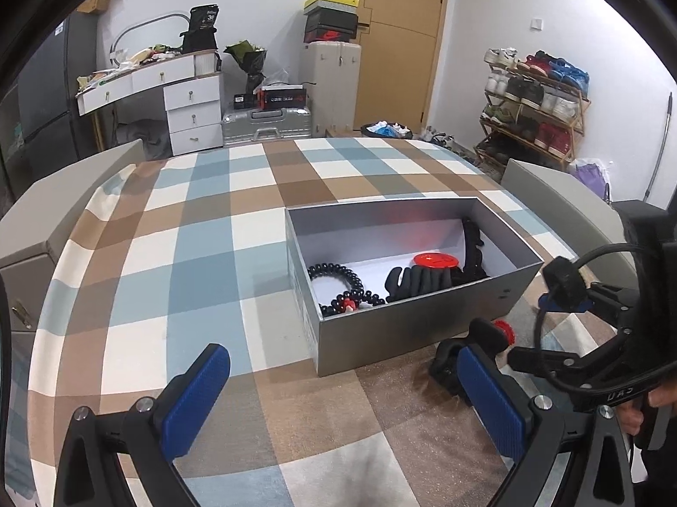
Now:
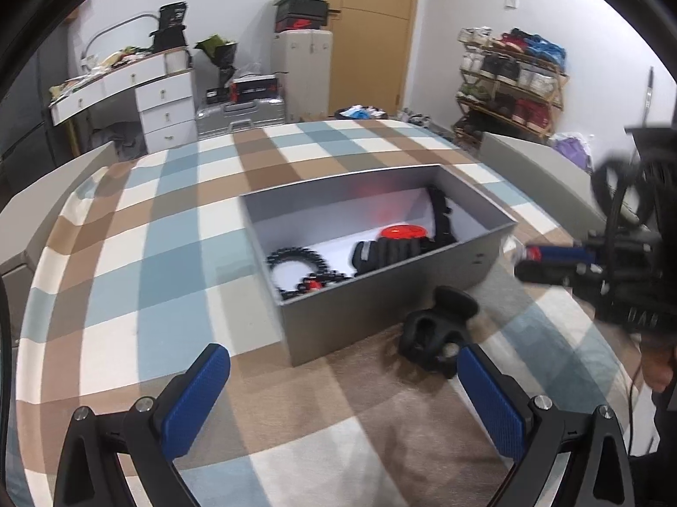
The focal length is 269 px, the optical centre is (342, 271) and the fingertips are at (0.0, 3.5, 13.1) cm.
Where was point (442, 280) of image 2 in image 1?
[472, 311]
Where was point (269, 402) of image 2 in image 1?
[301, 414]
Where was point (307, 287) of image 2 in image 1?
[342, 304]
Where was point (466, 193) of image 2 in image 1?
[499, 228]
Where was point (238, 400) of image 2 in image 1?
[271, 411]
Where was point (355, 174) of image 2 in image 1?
[393, 201]
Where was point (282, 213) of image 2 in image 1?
[320, 231]
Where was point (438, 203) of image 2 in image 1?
[471, 235]
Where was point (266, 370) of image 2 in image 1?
[298, 383]
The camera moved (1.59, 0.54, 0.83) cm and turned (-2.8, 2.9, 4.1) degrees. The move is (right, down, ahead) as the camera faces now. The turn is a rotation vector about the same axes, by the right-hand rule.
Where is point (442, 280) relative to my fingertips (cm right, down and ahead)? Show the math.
Match in image 1: (472, 311)
Lens distortion: too large to triangulate
Depth: about 16.3 cm
Right of the camera: about 6.4 cm
Down from the camera: about 0.5 cm
Offset = (right, down, depth) - fingertips = (6.4, 0.5, 16.3) - (0.0, 3.5, 13.1) = (6.4, -3.0, 3.2) cm
Between the fingers? no
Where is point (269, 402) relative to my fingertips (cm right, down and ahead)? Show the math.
Match in image 1: (301, 414)
Lens distortion: too large to triangulate
Depth: about 13.6 cm
Right of the camera: about -4.2 cm
Down from the camera: about 7.4 cm
Offset = (right, down, depth) - fingertips = (-4.2, 7.4, 13.6) - (0.0, 3.5, 13.1) = (-4.2, 3.9, 0.5) cm
Between the fingers? no
